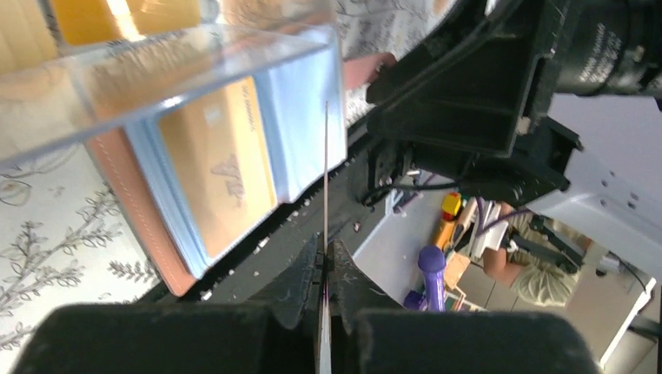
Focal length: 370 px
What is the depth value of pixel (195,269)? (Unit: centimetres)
19.1
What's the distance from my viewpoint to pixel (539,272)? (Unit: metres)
1.341
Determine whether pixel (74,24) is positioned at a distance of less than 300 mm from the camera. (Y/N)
Y
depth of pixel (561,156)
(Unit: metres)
0.338
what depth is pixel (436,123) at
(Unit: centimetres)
21.5
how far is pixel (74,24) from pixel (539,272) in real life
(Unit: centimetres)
152.7
